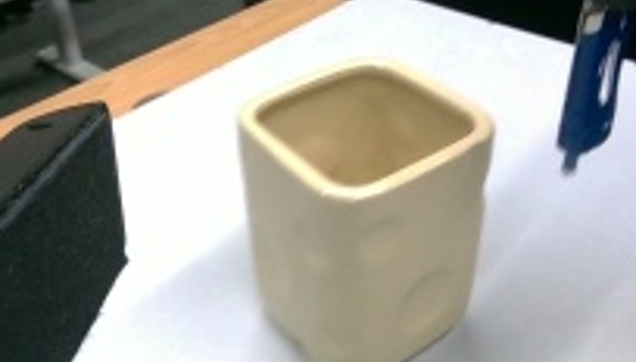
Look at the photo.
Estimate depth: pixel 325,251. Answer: 24.4 centimetres
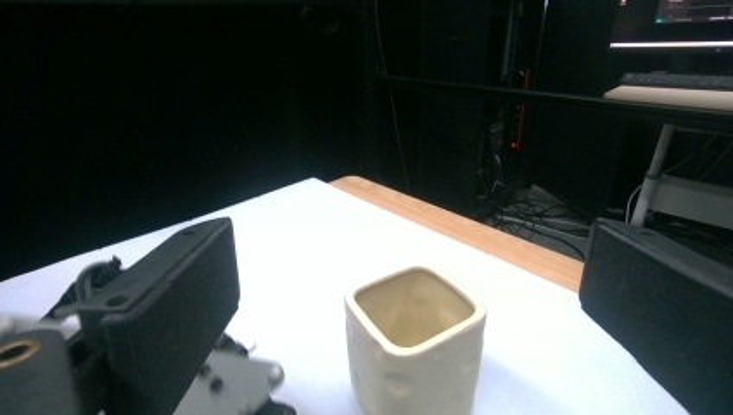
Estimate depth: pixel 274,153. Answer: 142.2 centimetres
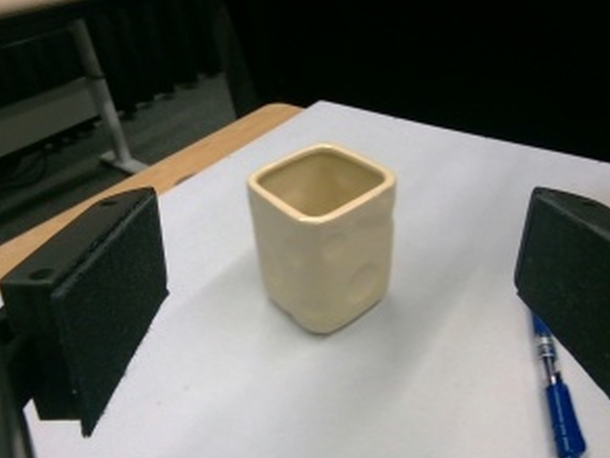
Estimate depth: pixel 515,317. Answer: 32.9 centimetres
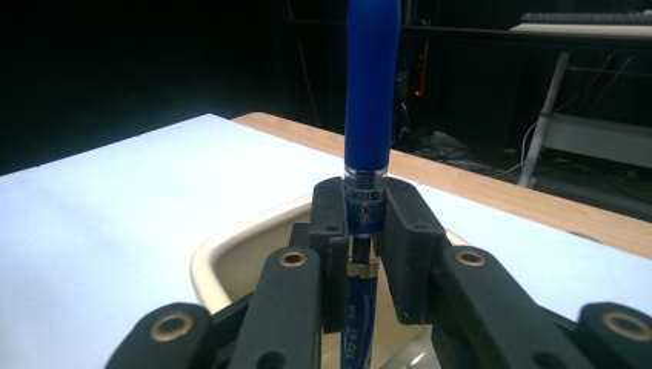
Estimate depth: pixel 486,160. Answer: 176.1 centimetres
